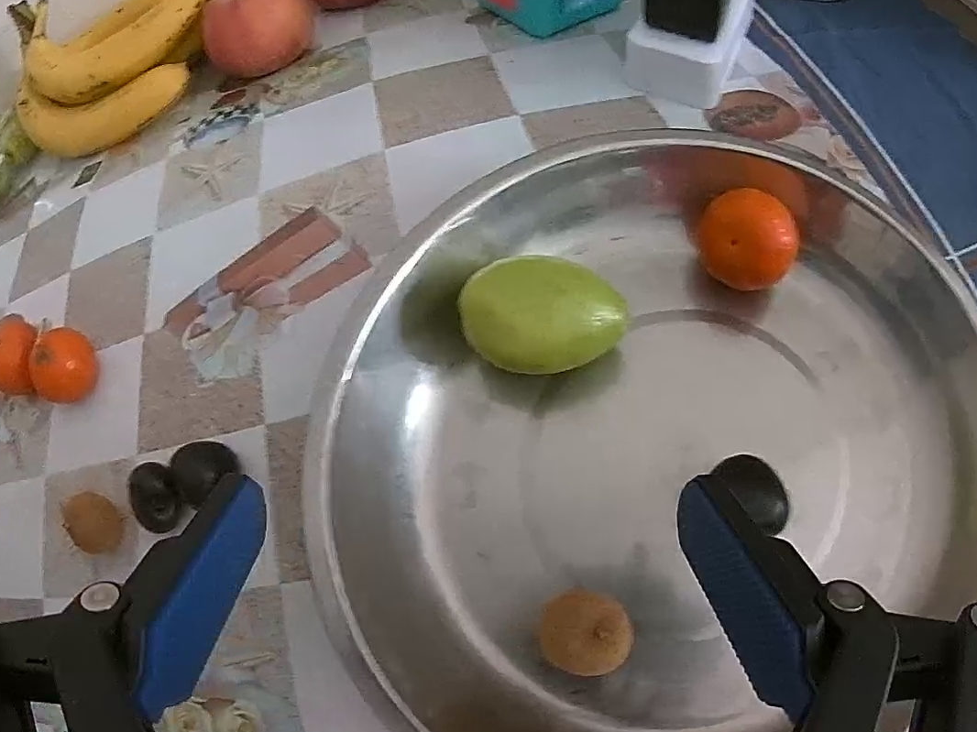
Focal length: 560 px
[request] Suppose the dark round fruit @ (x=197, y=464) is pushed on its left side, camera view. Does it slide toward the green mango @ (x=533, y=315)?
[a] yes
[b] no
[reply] a
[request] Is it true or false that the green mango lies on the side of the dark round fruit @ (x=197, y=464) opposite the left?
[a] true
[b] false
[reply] a
